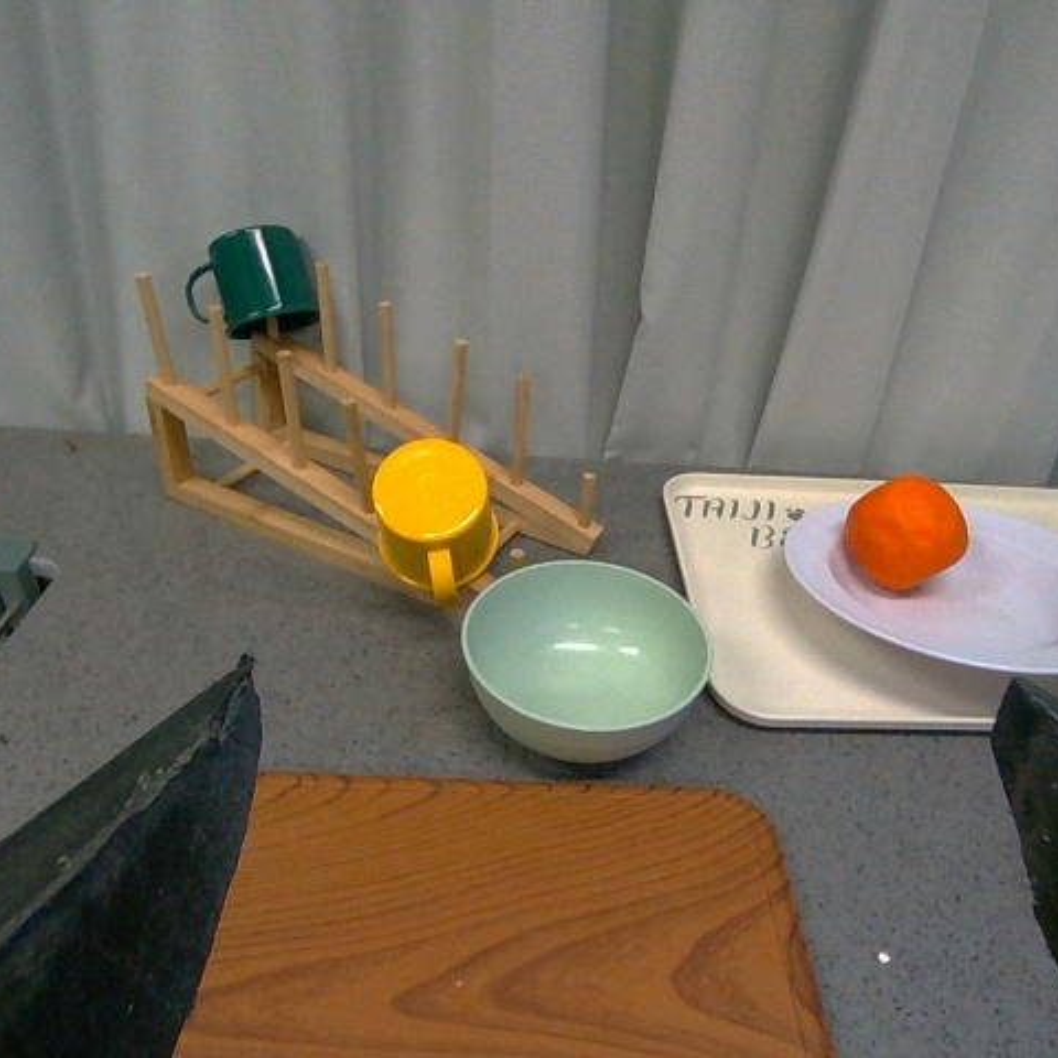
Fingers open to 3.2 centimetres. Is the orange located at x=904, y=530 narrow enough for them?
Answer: no
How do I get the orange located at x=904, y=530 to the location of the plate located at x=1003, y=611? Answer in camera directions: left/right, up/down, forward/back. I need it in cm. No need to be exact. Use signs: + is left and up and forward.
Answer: (-9, -6, +5)
